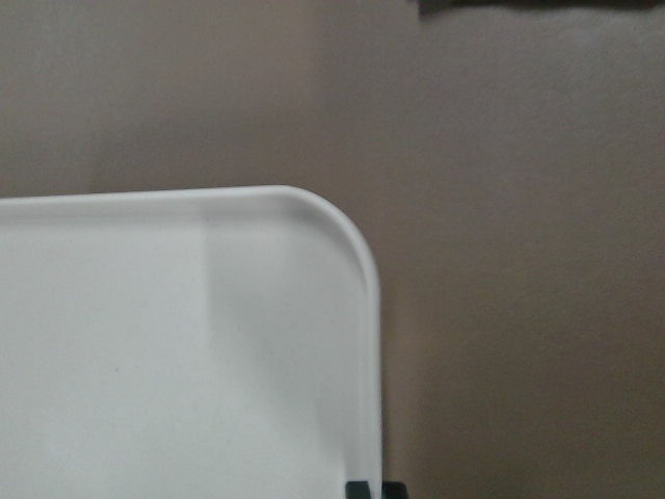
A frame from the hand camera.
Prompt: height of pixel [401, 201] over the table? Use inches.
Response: 0.0 inches

